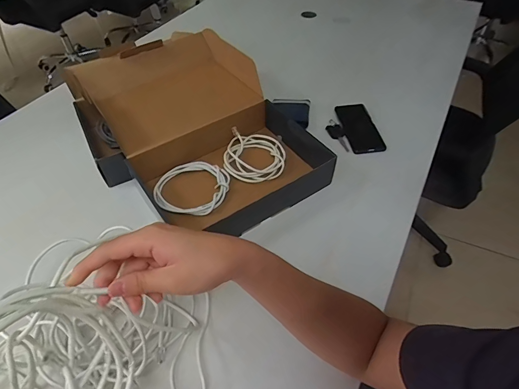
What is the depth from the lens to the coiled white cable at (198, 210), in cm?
69.3
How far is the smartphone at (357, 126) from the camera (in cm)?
82.4
